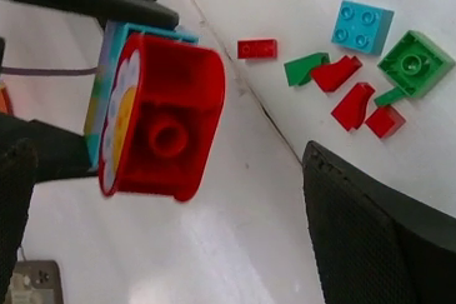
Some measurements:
Q1. Which lateral direction decreases the gripper's distance from the green brick at 415,65?
A1. right

Q2. To place the light blue lego at 361,25 at the horizontal centre of the image, should we move it left or right?
A2. left

